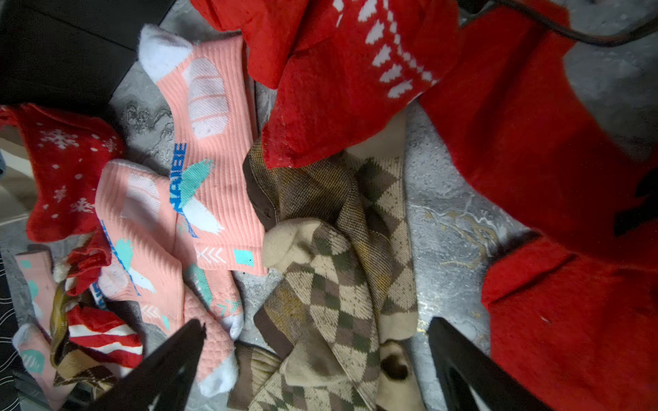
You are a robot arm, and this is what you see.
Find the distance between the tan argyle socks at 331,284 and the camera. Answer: 16.7 cm
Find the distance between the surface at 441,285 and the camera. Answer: 17.0 cm
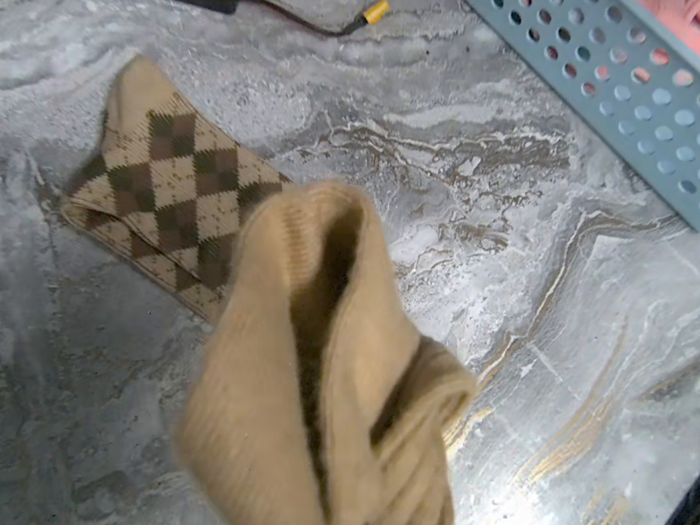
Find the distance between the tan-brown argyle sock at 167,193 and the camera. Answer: 27.1 cm
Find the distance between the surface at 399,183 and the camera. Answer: 30.3 cm
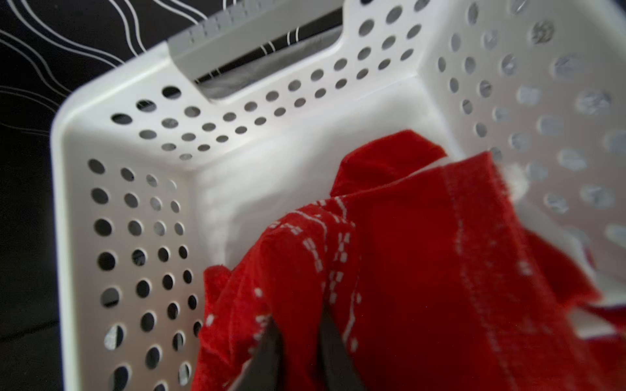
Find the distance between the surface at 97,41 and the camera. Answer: 16.4 cm
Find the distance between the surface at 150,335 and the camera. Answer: 10.3 cm
